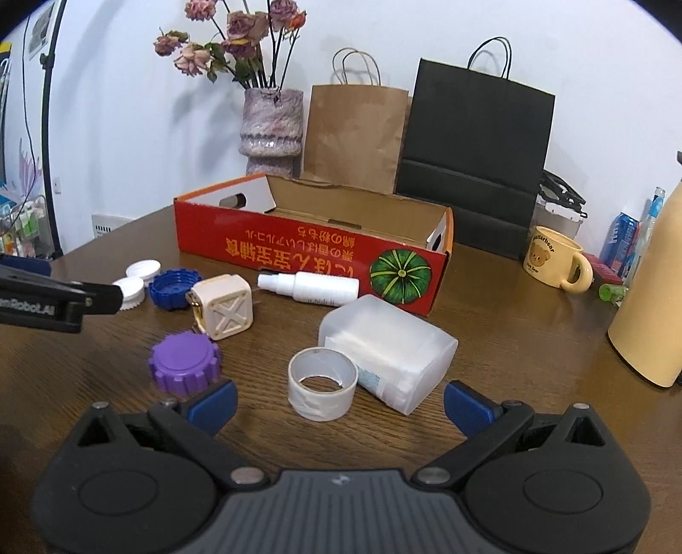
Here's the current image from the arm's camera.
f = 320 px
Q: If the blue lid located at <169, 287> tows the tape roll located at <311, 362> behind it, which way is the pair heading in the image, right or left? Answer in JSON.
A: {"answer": "left"}
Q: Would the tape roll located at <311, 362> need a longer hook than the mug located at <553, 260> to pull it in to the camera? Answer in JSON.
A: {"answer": "no"}
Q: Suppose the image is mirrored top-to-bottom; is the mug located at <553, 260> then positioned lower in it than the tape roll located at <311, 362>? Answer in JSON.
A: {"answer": "yes"}
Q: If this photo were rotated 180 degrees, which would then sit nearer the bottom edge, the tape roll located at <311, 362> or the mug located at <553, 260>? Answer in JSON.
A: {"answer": "the mug"}
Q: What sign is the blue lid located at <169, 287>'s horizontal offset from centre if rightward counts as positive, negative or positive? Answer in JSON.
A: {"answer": "negative"}
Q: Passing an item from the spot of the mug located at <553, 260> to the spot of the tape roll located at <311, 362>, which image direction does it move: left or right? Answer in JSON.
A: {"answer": "left"}
